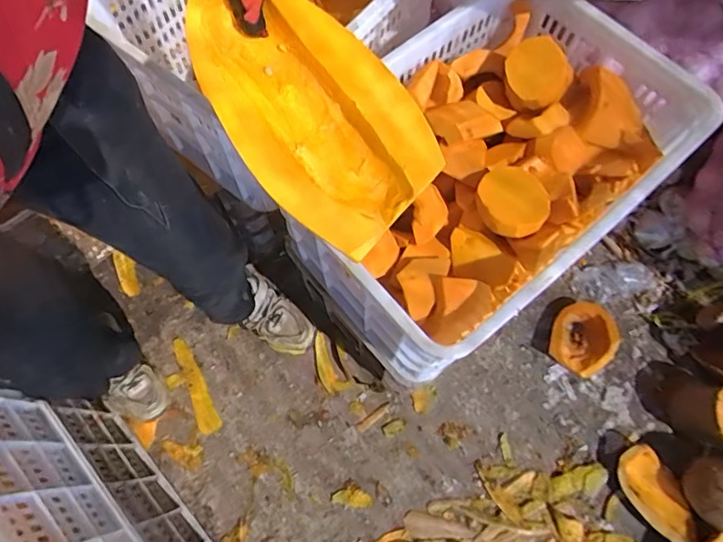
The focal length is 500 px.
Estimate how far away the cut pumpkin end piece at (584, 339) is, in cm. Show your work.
Endpoints: (584, 301), (584, 378)
Actual size: about 15.8 cm
Size in the image = 378 - 301 = 77 px
Distance = focal length * actual size / size in the image = 500 * 15.8 / 77 = 102.6 cm
